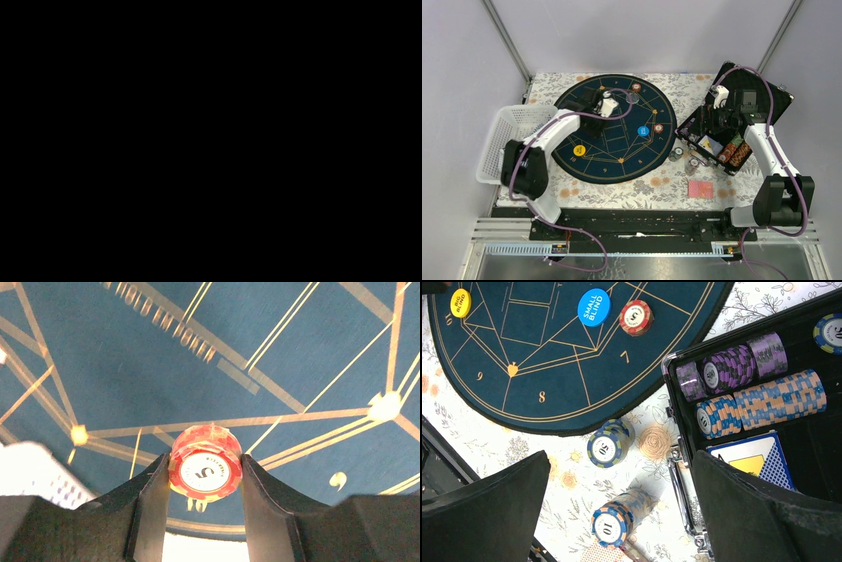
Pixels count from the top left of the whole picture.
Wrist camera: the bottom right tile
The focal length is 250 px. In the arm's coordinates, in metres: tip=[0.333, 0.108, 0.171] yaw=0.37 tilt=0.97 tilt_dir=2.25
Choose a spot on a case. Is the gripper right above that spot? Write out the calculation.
Case: at (833, 457)
Going straight down, the gripper lands at: (672, 444)
Error right in the picture: about 0.143 m
Error up in the picture: about -0.012 m
Picture right, in the arm's axes = (cos(yaw), sin(yaw)) = (cos(0.37), sin(0.37)) = (0.932, 0.362)
Picture up, in the arm's axes = (-sin(yaw), cos(yaw)) = (-0.362, 0.932)
Move = error right * picture right + error up * picture up = 0.143 * (0.932, 0.362) + (-0.012) * (-0.362, 0.932) = (0.138, 0.041) m
Target = tip + move = (0.333, 0.108) + (0.138, 0.041) = (0.471, 0.149) m
Distance to move = sqrt(0.138^2 + 0.041^2) = 0.144 m
Lined up (within 0.02 m)? 0.144 >= 0.02, so no
